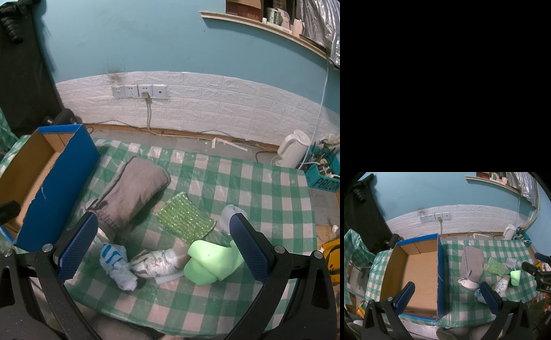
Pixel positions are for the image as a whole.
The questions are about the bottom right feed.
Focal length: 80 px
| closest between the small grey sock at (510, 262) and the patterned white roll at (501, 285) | the patterned white roll |
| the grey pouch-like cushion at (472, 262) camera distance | 314 mm |
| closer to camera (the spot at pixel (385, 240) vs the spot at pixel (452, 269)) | the spot at pixel (452, 269) |
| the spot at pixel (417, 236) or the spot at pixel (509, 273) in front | the spot at pixel (509, 273) |
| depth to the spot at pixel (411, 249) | 370 mm |
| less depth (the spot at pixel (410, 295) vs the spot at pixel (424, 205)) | the spot at pixel (410, 295) |
